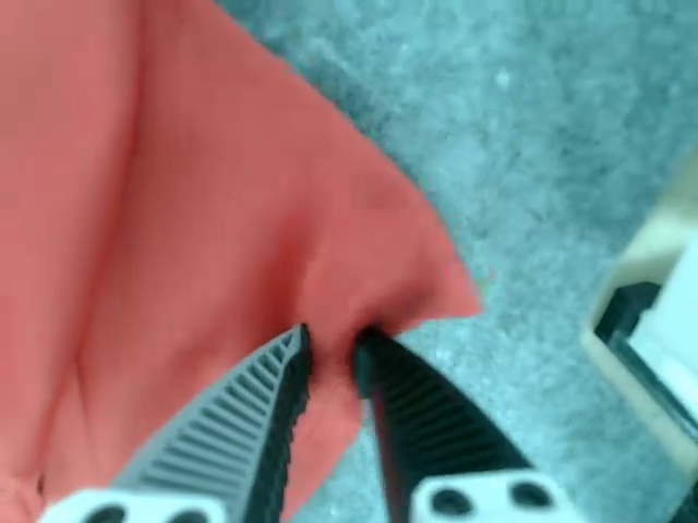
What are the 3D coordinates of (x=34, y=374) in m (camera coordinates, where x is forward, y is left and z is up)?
(0.133, 0.084, -0.030)

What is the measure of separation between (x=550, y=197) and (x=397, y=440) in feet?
0.206

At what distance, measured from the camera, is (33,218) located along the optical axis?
0.121 m

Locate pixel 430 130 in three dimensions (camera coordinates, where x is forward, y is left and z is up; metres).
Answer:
(0.105, -0.018, 0.028)

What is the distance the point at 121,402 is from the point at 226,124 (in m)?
0.084

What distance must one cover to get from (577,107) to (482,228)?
0.103 feet

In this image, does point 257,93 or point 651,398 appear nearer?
point 257,93

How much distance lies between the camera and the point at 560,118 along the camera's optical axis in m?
0.104

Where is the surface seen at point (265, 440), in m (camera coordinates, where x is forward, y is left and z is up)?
(0.091, 0.015, -0.033)

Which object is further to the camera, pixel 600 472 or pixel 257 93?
pixel 600 472

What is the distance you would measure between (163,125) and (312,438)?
3.50 inches

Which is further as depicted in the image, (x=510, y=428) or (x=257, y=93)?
(x=510, y=428)

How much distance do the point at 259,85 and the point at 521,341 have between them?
87 millimetres

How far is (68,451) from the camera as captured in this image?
0.147 meters

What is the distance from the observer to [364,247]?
4.56 inches

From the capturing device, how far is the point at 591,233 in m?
0.113

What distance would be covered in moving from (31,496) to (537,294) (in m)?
0.164

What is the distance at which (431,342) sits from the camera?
0.123 m

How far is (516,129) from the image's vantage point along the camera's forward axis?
10.5 centimetres

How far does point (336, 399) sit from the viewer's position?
12.9cm

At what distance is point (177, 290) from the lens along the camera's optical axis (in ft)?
0.410
